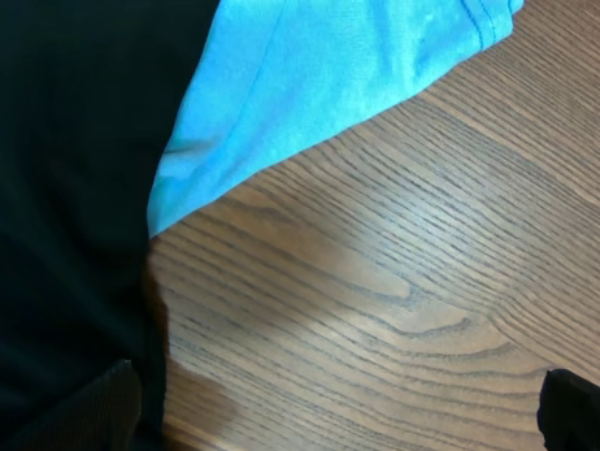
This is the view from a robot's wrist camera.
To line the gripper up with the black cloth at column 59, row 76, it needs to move 12.3 centimetres to the left.
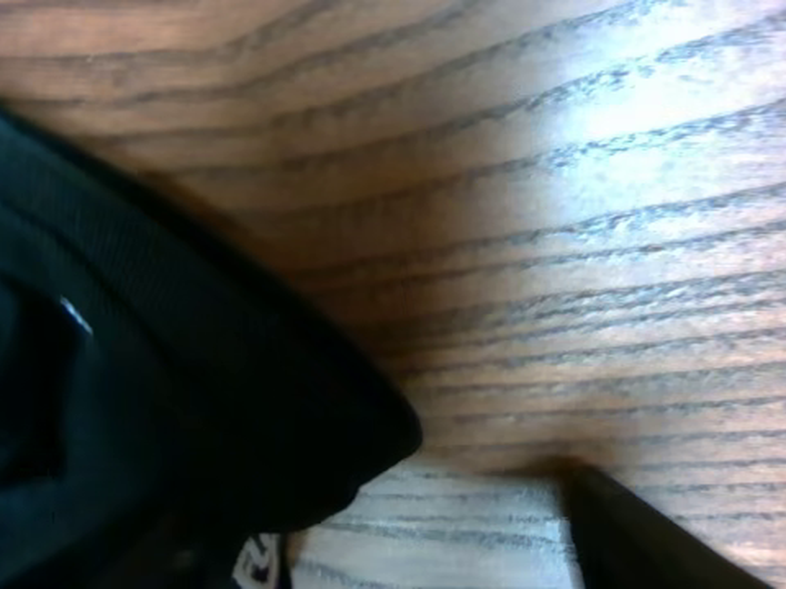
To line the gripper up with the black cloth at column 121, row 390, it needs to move 5.0 centimetres to the left.
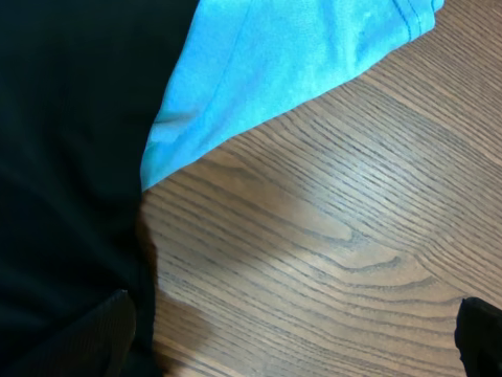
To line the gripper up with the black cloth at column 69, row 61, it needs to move 12.3 centimetres to the left.
